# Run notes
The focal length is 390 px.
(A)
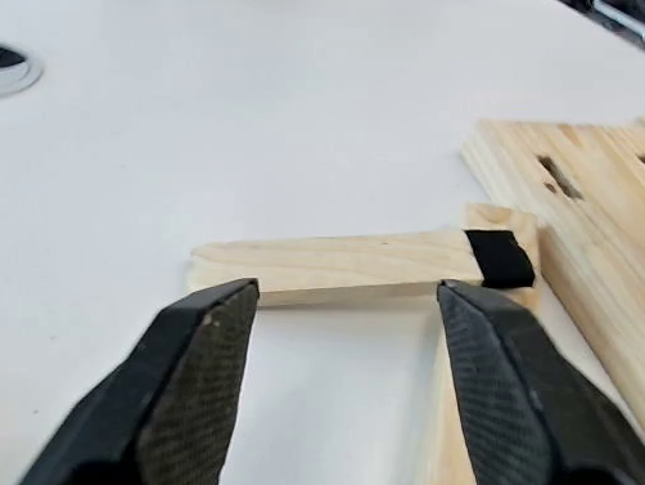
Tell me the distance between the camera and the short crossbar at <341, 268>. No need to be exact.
16 cm
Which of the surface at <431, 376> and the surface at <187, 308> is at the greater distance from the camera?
the surface at <431, 376>
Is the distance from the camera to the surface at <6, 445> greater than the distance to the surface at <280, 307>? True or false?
false
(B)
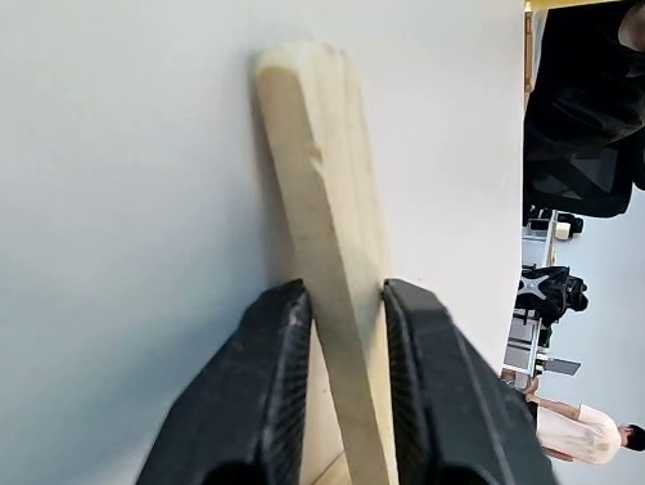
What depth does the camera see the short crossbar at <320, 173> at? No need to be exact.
8 cm
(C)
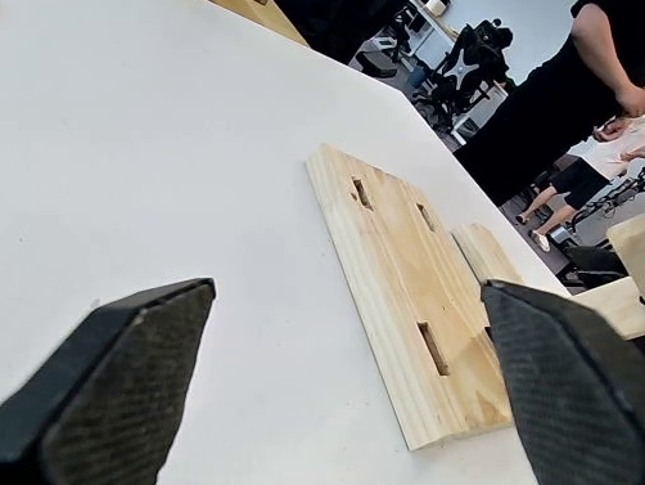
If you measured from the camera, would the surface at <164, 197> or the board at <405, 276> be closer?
the surface at <164, 197>
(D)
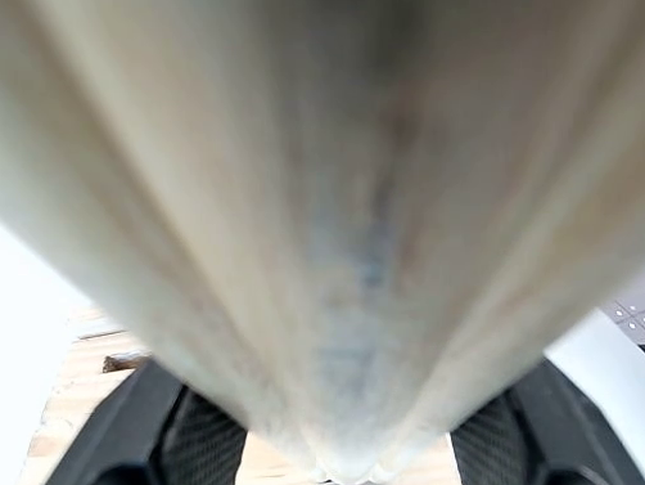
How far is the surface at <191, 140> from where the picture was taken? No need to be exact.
5 cm
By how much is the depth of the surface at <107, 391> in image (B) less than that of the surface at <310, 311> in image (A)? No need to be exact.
10 cm
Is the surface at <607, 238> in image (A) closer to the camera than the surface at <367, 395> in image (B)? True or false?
false
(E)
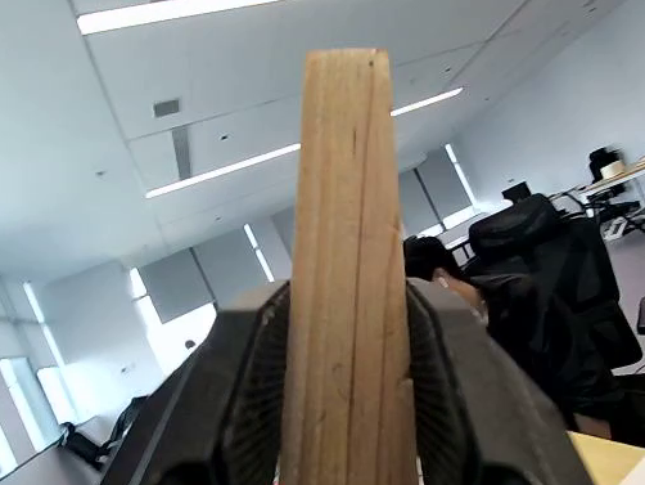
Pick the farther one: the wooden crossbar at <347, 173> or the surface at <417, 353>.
the wooden crossbar at <347, 173>
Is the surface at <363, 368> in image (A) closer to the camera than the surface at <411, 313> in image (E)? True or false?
false
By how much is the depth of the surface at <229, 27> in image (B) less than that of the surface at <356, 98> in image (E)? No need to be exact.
3 cm
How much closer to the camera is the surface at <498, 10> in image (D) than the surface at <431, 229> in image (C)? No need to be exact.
33 cm
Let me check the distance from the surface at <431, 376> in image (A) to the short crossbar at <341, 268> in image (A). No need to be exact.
6 cm
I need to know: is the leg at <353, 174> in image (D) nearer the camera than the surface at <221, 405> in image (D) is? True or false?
true
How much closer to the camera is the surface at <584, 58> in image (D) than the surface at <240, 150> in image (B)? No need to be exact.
4 cm
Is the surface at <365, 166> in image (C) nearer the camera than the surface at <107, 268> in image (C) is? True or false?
false
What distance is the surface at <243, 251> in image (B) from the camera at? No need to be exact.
9 cm
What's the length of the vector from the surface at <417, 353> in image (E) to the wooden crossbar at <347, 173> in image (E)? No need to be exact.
5 cm
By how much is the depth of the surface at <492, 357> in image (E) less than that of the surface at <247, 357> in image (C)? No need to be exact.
13 cm
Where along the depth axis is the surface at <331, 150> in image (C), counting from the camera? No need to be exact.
35 cm
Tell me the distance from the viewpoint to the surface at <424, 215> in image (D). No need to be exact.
5 cm
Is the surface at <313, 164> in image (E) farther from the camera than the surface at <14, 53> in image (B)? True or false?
true
